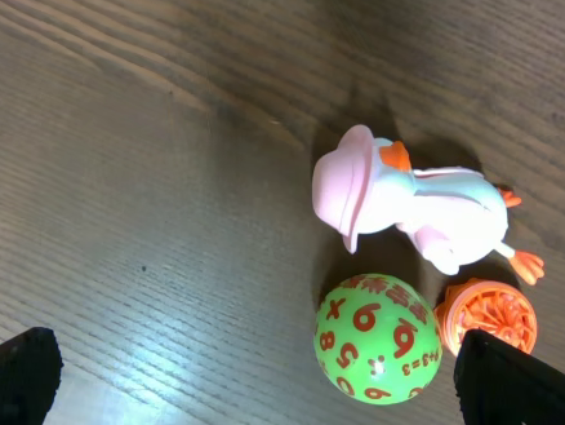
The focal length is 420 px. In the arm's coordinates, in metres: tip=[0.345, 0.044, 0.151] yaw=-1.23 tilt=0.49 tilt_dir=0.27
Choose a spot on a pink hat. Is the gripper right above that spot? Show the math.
Pink hat: at (343, 181)
Where the gripper would land: (237, 266)
Offset right in the image ≈ 0.055 m
Offset up in the image ≈ 0.050 m
Image right, in the arm's axes = (cos(yaw), sin(yaw)) = (cos(-1.23), sin(-1.23)) = (0.334, -0.942)
Image up, in the arm's axes = (-sin(yaw), cos(yaw)) = (0.942, 0.334)
Move = offset right × image right + offset up × image up = 0.055 × (0.334, -0.942) + 0.050 × (0.942, 0.334) = (0.065, -0.035) m
Goal = tip + move = (0.345, 0.044) + (0.065, -0.035) = (0.410, 0.009) m
Distance to move = √(0.065² + (-0.035)²) = 0.074 m
Lined up (within 0.02 m)? 0.074 ≥ 0.02, so no
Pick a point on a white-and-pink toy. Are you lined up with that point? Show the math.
White-and-pink toy: at (441, 203)
Where the gripper would land: (237, 266)
Offset right in the image ≈ 0.105 m
Offset up in the image ≈ 0.038 m
Image right, in the arm's axes = (cos(yaw), sin(yaw)) = (cos(-1.23), sin(-1.23)) = (0.334, -0.942)
Image up, in the arm's axes = (-sin(yaw), cos(yaw)) = (0.942, 0.334)
Move = offset right × image right + offset up × image up = 0.105 × (0.334, -0.942) + 0.038 × (0.942, 0.334) = (0.071, -0.086) m
Goal = tip + move = (0.345, 0.044) + (0.071, -0.086) = (0.416, -0.042) m
Distance to move = √(0.071² + (-0.086)²) = 0.112 m
Lined up (within 0.02 m)? 0.112 ≥ 0.02, so no
